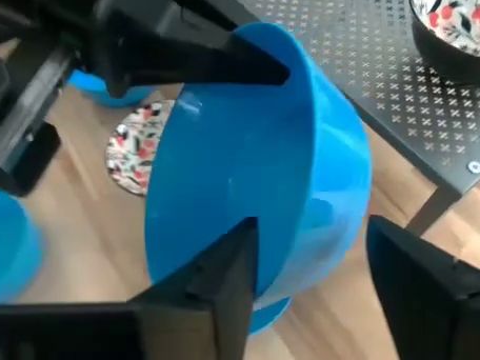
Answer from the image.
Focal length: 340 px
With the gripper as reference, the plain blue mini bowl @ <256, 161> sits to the left.
